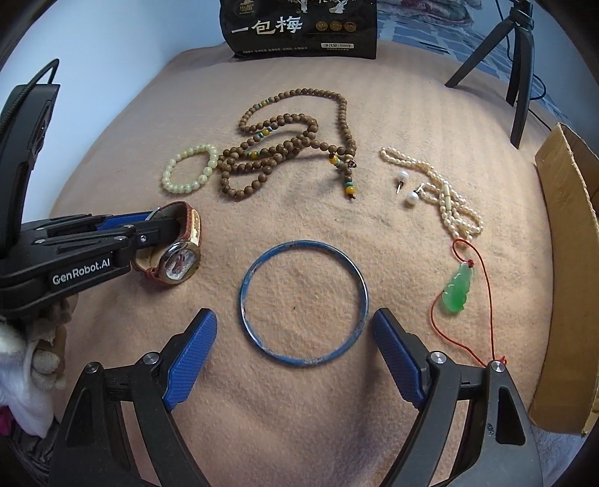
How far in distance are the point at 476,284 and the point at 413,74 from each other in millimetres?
275

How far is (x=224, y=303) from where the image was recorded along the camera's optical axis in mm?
131

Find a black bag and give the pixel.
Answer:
[299, 29]

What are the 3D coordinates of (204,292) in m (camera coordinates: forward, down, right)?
(0.136, 0.027, -0.057)

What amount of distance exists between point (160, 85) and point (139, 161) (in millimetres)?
268

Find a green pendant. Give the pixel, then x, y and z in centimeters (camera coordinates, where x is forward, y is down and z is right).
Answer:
(457, 288), at (10.8, 2.3, 9.5)

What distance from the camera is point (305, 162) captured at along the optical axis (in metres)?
0.163

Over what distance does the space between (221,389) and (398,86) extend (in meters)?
0.324

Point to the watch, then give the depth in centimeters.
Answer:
(179, 262), 13.3 centimeters

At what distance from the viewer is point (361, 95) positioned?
0.633 ft

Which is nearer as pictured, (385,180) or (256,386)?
(256,386)

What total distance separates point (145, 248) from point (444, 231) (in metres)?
0.209

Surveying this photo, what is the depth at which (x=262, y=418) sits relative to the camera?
101mm

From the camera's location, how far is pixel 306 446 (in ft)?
0.298

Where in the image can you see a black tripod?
(520, 75)

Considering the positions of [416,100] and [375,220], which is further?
[416,100]

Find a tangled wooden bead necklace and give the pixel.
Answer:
[342,125]

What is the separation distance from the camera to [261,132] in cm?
17.4

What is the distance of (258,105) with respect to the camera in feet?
0.669

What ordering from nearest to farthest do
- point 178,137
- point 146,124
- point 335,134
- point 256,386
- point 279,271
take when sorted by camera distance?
point 256,386 → point 279,271 → point 335,134 → point 178,137 → point 146,124

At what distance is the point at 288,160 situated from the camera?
16.7cm

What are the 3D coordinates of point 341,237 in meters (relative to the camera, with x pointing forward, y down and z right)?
(0.136, -0.007, 0.028)

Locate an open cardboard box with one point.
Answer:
[569,262]
